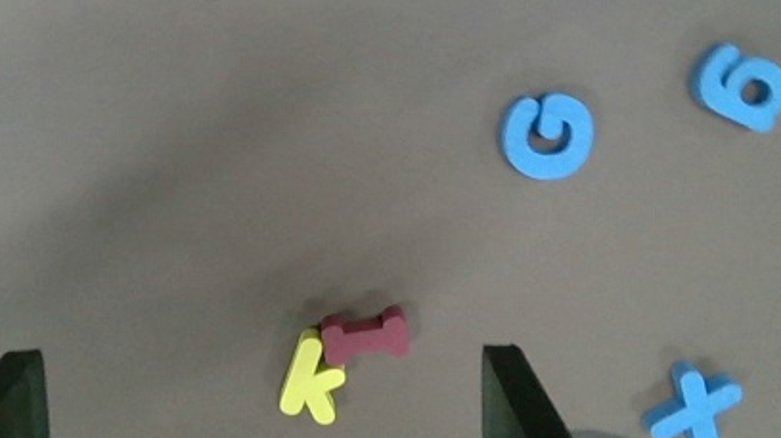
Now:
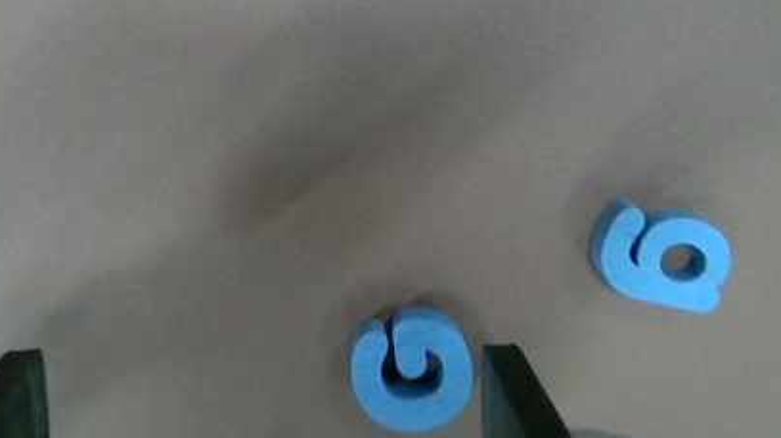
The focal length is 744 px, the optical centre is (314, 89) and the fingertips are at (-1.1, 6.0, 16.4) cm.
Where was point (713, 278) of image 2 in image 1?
[775, 108]
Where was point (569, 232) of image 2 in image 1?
[677, 59]
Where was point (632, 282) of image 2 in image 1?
[719, 98]
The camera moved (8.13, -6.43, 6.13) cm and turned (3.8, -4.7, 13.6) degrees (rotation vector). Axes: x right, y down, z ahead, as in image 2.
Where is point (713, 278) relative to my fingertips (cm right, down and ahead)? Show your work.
Same point in image 1: (775, 108)
Lens distortion: small
Corrected for the turn = (775, 108) rotated by (-3.8, 4.7, -13.6) degrees = (860, 37)
Disparity in y = 37 - 278 = -241 px
Pixels from centre = 37 - 89 = -52 px
Depth = (focal length * move down - pixels from centre * move ahead) / disparity = (744 * (-6.43) - (-52) * 6.13) / (-241) = (-4783.92 - (-318.76)) / (-241) = -4465.16 / (-241) = 18.5 cm
Right of the camera = (x - centre x) * depth / focal length = (713 - 314) * 18.5 / 744 = 9.9 cm
Down from the camera = (y - centre y) * depth / focal length = (278 - 89) * 18.5 / 744 = 4.7 cm
From the fingertips = (right, down, depth) - fingertips = (9.9, 4.7, 18.5) - (-1.1, 6.0, 16.4) = (11.0, -1.3, 2.1) cm
Between the fingers? no
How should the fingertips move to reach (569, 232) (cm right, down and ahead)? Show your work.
Same point in image 1: (677, 59)
Lens distortion: small
Corrected for the turn = (677, 59) rotated by (-3.8, 4.7, -13.6) degrees = (741, 12)
Disparity in y = 12 - 232 = -220 px
Pixels from centre = 12 - 89 = -77 px
Depth = (focal length * move down - pixels from centre * move ahead) / disparity = (744 * (-6.43) - (-77) * 6.13) / (-220) = (-4783.92 - (-472.01)) / (-220) = -4311.91 / (-220) = 19.6 cm
Right of the camera = (x - centre x) * depth / focal length = (569 - 314) * 19.6 / 744 = 6.7 cm
Down from the camera = (y - centre y) * depth / focal length = (232 - 89) * 19.6 / 744 = 3.8 cm
From the fingertips = (right, down, depth) - fingertips = (6.7, 3.8, 19.6) - (-1.1, 6.0, 16.4) = (7.8, -2.2, 3.2) cm
Between the fingers? no
